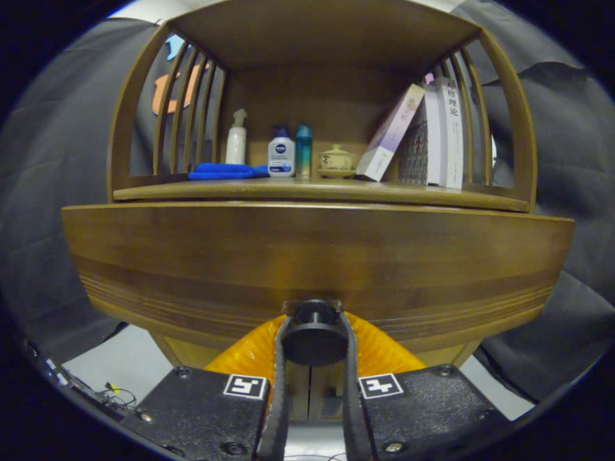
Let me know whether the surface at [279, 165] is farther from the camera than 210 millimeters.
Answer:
Yes.
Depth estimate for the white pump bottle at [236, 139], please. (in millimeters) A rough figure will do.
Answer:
Its depth is about 466 millimeters.
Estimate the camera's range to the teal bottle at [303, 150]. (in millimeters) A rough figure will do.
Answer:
Somewhere near 494 millimeters.
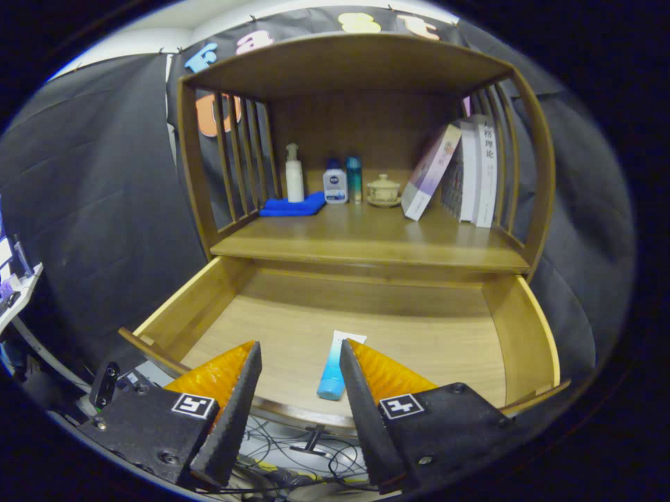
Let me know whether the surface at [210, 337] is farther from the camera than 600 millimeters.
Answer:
No.
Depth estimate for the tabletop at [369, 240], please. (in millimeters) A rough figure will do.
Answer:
Its depth is about 353 millimeters.
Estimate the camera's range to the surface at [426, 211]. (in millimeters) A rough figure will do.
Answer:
Somewhere near 499 millimeters.
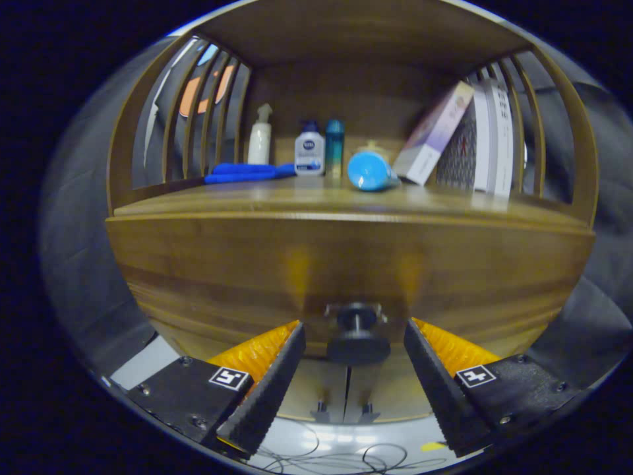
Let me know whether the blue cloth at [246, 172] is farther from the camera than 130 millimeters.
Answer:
Yes.
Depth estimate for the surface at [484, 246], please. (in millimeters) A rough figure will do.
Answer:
Its depth is about 100 millimeters.
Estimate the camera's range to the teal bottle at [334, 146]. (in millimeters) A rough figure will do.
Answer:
Somewhere near 403 millimeters.
